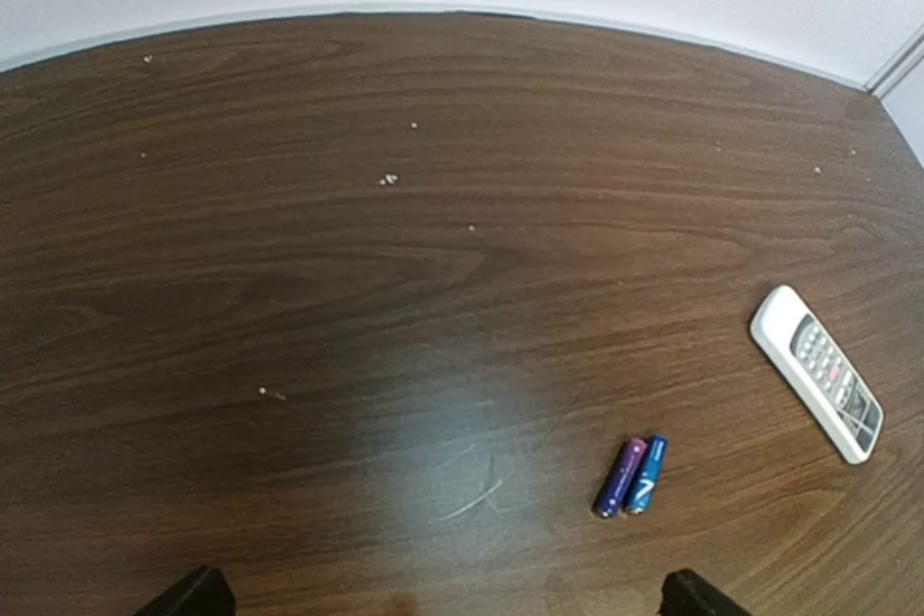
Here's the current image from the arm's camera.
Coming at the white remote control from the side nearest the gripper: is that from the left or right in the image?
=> left
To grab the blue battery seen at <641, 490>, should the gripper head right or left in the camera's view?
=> right
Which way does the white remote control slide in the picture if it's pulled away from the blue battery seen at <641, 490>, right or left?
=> right
